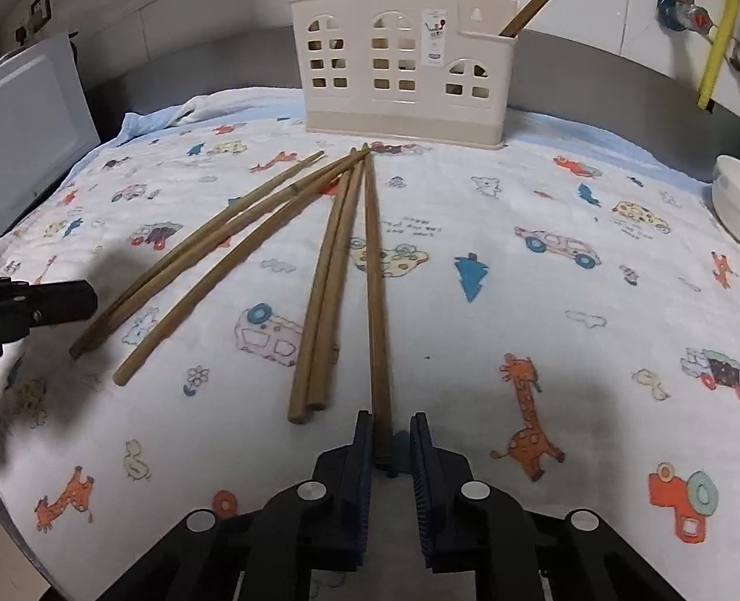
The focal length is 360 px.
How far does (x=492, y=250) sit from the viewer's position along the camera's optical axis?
0.625 feet

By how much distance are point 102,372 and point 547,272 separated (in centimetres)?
24.8

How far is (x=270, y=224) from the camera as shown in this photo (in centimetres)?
21.5

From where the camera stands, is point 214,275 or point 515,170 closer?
point 214,275

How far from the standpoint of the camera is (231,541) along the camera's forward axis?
0.191ft

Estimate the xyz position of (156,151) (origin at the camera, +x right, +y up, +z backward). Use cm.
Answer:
(-26.4, 19.0, -36.1)

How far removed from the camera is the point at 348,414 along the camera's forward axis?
13.3cm

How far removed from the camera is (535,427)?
122 millimetres

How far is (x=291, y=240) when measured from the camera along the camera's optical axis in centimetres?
20.7

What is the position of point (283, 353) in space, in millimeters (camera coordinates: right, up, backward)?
(-38, -23, -154)

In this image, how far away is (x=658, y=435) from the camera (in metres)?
0.110

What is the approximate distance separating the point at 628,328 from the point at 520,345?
0.066 metres

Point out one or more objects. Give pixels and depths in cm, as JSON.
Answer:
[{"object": "cream utensil holder", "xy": [404, 70], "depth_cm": 25.5}, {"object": "cartoon-print cloth", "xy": [593, 346], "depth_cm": 14.4}, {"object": "single chopstick", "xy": [373, 285], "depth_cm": 17.3}]

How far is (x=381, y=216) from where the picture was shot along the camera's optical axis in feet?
0.708

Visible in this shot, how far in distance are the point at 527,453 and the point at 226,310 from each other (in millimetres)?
153

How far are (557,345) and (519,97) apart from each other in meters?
0.332

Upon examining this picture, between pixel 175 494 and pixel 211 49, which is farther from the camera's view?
pixel 211 49

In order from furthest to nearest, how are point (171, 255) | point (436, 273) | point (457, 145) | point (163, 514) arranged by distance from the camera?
point (457, 145) → point (171, 255) → point (436, 273) → point (163, 514)
